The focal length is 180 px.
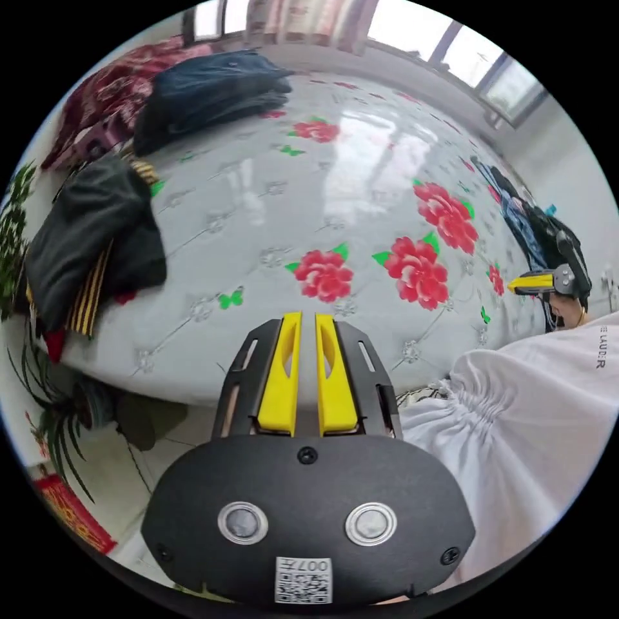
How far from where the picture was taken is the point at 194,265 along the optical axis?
0.226 m

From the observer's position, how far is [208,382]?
20.3 cm

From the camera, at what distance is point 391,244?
26.3 centimetres

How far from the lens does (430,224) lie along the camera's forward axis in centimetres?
28.2

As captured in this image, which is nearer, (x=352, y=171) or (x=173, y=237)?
(x=173, y=237)

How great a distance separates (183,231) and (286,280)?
0.195 m

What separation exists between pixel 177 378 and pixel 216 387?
0.061 meters

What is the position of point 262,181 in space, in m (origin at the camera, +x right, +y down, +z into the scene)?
(-0.084, -0.232, 0.262)

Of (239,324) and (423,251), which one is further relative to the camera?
(423,251)

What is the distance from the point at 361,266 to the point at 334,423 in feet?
0.748

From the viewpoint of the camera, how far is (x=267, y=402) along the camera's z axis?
2.64 inches

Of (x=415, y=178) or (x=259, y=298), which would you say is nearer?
(x=259, y=298)

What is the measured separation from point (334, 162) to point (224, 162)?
0.224 m

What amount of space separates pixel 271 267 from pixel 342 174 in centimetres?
23.8

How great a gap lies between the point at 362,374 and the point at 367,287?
0.609 ft

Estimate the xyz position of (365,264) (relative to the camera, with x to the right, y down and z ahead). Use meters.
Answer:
(0.080, -0.073, 0.252)

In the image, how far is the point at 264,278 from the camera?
0.232 m

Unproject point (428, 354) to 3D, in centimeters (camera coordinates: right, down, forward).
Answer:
(17.5, 5.9, 23.4)

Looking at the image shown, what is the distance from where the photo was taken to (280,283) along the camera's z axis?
9.18 inches

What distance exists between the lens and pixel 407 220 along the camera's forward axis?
27.6cm

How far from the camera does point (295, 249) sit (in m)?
0.245
